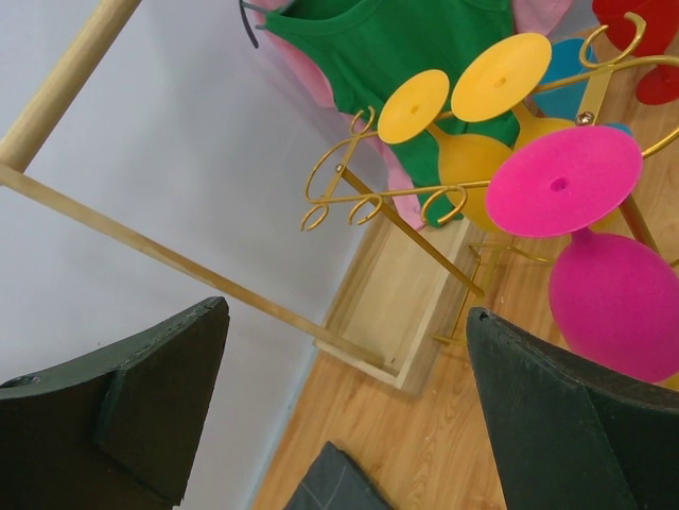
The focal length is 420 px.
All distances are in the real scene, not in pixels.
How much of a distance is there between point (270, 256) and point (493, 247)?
1.336 feet

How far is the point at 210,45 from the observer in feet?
2.308

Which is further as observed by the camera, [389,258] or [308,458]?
[389,258]

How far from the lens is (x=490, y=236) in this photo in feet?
2.167

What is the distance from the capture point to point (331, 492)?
614 mm

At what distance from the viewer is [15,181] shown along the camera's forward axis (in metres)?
0.377

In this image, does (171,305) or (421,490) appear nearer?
(421,490)

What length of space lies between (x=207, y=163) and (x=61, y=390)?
70.0 centimetres

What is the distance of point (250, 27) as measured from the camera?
688mm

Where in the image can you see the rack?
(422, 252)

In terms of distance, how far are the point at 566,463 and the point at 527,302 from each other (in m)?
0.528

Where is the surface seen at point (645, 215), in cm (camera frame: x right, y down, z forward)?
(37.1, -5.4, 50.8)

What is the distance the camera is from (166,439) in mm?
102

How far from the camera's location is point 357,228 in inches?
36.30

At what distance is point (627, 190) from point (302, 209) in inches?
27.17

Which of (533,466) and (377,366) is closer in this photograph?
(533,466)

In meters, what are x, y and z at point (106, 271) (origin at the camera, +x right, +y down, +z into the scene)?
(-0.368, 0.019, 0.631)

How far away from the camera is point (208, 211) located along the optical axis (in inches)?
28.37
